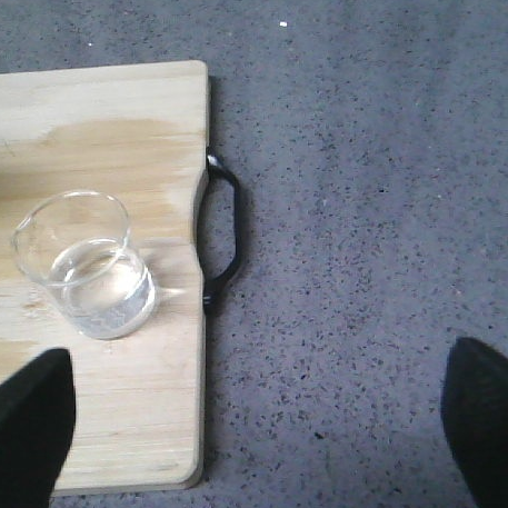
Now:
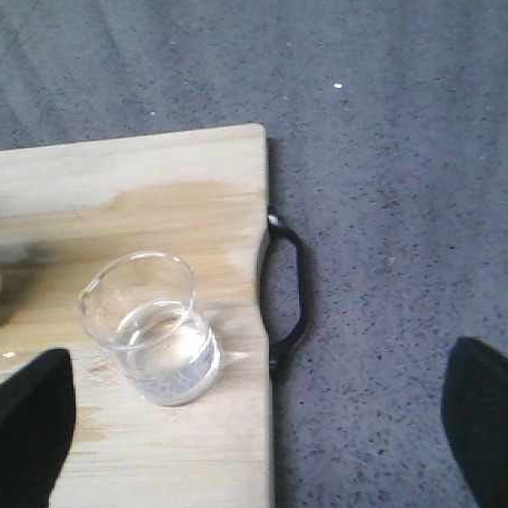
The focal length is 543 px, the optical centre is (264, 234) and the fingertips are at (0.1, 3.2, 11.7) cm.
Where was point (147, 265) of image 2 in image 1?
[81, 203]
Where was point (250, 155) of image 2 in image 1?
[191, 93]
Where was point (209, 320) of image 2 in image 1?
[145, 258]
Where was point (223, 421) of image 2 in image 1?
[158, 353]
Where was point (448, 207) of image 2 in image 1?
[381, 151]
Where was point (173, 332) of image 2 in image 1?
[107, 269]
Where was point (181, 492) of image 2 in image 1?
[117, 418]
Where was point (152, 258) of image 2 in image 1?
[87, 196]
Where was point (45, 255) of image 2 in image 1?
out of view
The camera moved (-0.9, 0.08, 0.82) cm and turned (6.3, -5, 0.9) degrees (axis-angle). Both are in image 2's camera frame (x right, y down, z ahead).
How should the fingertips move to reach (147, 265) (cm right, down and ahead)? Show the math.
Same point in image 1: (81, 203)
Lens distortion: small
Without the rotation = (81, 203) rotated by (-6.3, 5, -0.9) degrees = (132, 265)
Disparity in x = 132 - 147 = -15 px
Pixels from centre = 132 - 264 = -132 px
Depth = (focal length * move right - pixels from centre * move ahead) / disparity = (543 * (-0.9) - (-132) * 0.82) / (-15) = (-488.7 - (-108.24)) / (-15) = -380.46 / (-15) = 25.4 cm
Right of the camera = (x - centre x) * depth / focal length = (147 - 264) * 25.4 / 543 = -5.5 cm
Down from the camera = (y - centre y) * depth / focal length = (265 - 234) * 25.4 / 543 = 1.5 cm
From the fingertips = (right, down, depth) - fingertips = (-5.5, 1.5, 25.4) - (0.1, 3.2, 11.7) = (-5.6, -1.7, 13.7) cm
Between the fingers? no
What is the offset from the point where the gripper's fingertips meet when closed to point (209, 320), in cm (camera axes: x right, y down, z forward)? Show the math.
Same point in image 1: (145, 258)
Lens distortion: small
Without the rotation = (145, 258) rotated by (-6.3, 5, -0.9) degrees = (194, 319)
Disparity in x = 194 - 209 = -15 px
Pixels from centre = 194 - 264 = -70 px
Depth = (focal length * move right - pixels from centre * move ahead) / disparity = (543 * (-0.9) - (-70) * 0.82) / (-15) = (-488.7 - (-57.4)) / (-15) = -431.3 / (-15) = 28.8 cm
Right of the camera = (x - centre x) * depth / focal length = (209 - 264) * 28.8 / 543 = -2.9 cm
Down from the camera = (y - centre y) * depth / focal length = (320 - 234) * 28.8 / 543 = 4.6 cm
From the fingertips = (right, down, depth) - fingertips = (-2.9, 4.6, 28.8) - (0.1, 3.2, 11.7) = (-3.0, 1.4, 17.1) cm
Between the fingers? no
